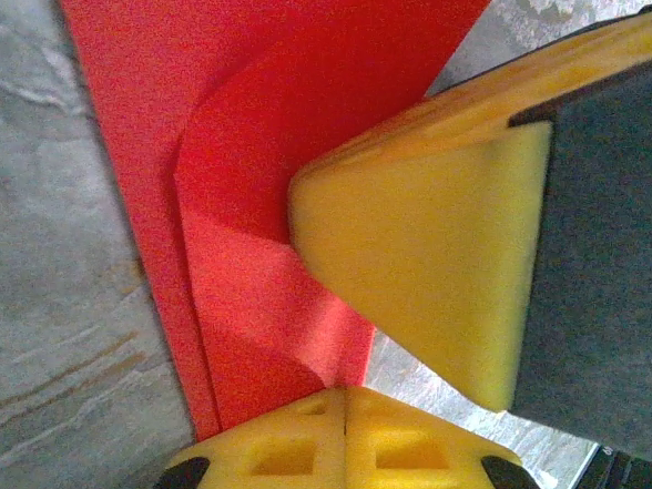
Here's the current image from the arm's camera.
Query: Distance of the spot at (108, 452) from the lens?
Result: approximately 6.2 cm
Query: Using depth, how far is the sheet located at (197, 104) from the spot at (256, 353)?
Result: approximately 4.0 cm
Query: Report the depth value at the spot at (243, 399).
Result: approximately 7.4 cm
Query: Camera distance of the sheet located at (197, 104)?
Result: approximately 5.8 cm
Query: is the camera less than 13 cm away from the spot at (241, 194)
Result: yes
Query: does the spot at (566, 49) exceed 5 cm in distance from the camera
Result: yes
